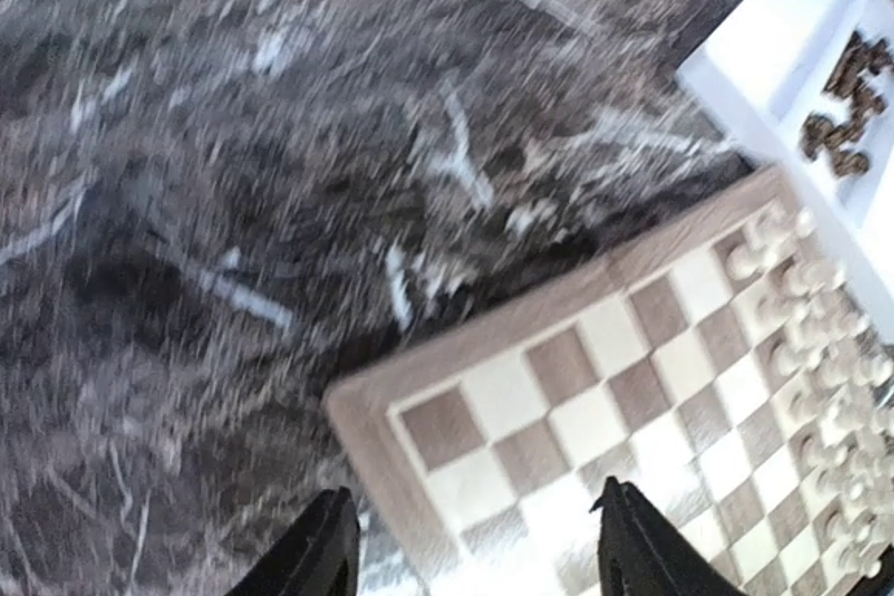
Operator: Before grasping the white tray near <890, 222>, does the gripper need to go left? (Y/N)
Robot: N
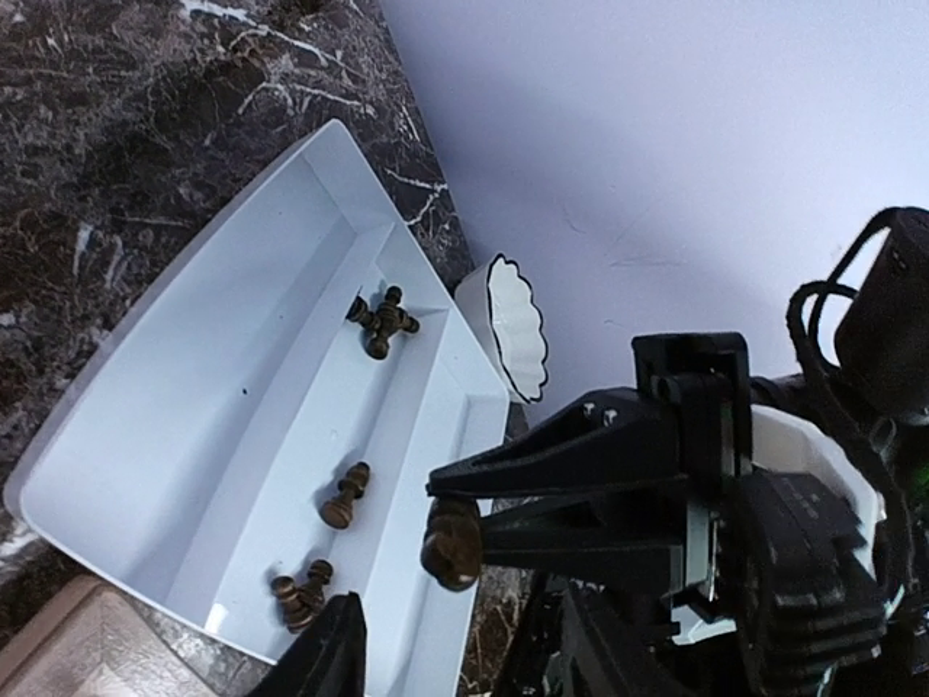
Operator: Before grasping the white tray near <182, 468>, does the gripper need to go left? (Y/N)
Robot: Y
